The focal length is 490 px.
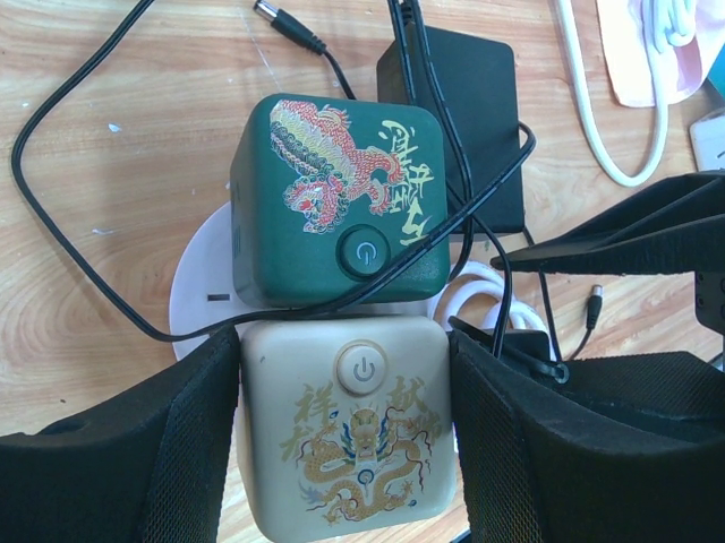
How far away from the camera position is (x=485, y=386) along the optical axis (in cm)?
10.7

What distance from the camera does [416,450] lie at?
0.125 m

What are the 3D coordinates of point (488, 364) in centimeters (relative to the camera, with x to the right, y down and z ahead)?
(2.9, 2.2, 11.4)

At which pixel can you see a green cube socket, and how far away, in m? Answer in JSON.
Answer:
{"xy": [338, 203], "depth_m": 0.128}

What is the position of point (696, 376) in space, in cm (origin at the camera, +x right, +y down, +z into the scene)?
(12.0, 3.8, 17.6)

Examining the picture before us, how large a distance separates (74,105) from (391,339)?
14.5cm

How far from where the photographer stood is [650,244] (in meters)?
0.147

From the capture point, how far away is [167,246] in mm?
192

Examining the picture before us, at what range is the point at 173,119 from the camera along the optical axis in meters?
0.195

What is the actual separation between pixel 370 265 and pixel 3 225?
0.427 ft

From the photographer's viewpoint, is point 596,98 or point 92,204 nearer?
point 92,204

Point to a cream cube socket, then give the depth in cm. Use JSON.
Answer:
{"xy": [347, 429], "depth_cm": 12.1}

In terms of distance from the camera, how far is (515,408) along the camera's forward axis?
0.089 m

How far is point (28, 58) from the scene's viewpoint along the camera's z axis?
168mm

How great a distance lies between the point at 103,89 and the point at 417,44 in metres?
0.117

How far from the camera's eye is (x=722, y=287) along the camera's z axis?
0.599 feet

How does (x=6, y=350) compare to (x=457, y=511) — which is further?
(x=457, y=511)

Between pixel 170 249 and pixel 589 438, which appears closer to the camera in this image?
pixel 589 438

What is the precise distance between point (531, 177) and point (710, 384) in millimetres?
174
